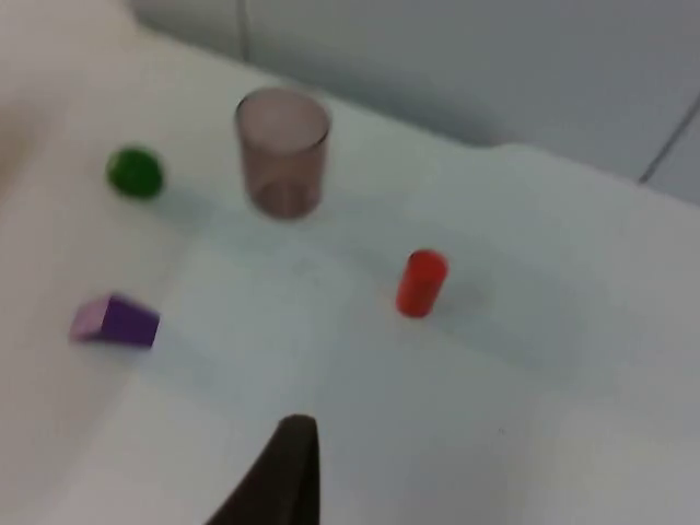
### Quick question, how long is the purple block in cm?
5.5 cm

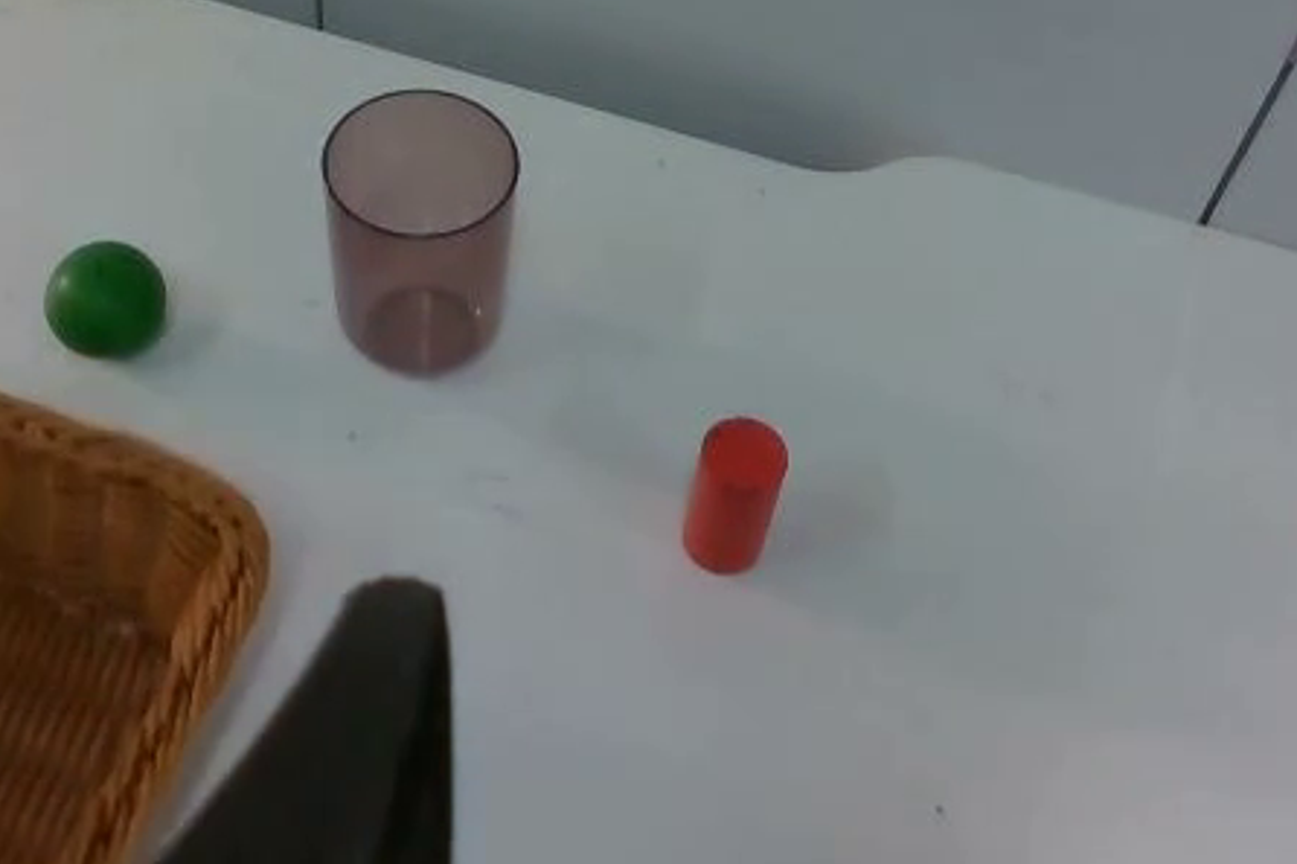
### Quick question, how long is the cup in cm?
10.9 cm

